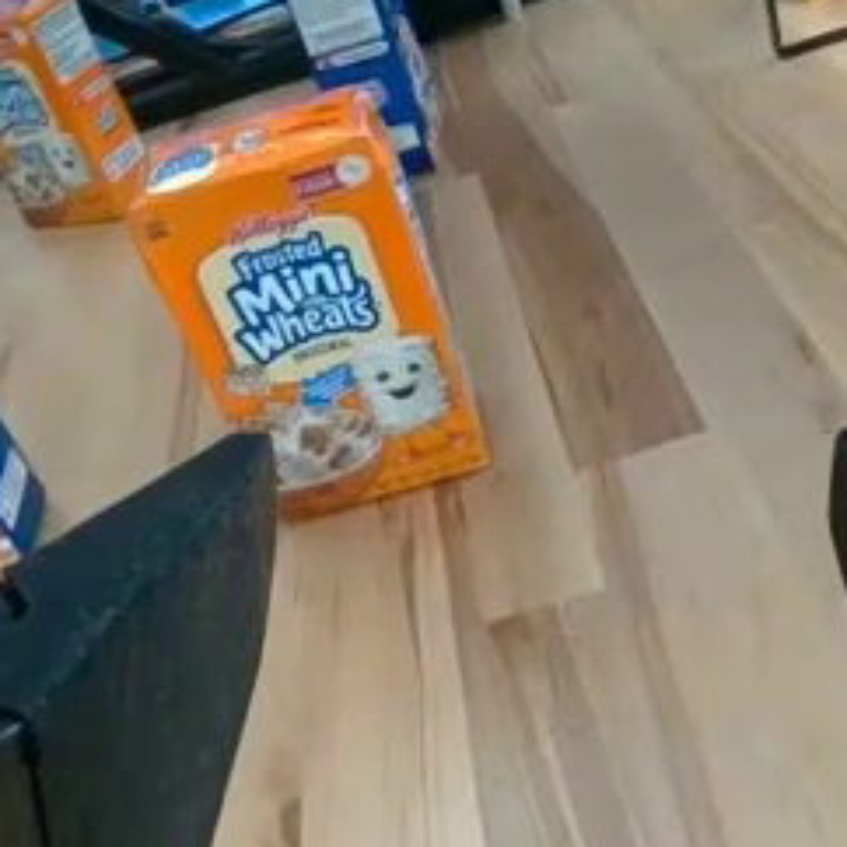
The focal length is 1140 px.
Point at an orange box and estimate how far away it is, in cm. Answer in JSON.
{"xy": [12, 47], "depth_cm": 58.7}
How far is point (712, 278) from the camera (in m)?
0.420
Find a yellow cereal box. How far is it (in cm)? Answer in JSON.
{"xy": [271, 222], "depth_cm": 31.7}
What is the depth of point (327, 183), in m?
0.312
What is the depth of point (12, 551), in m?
0.383
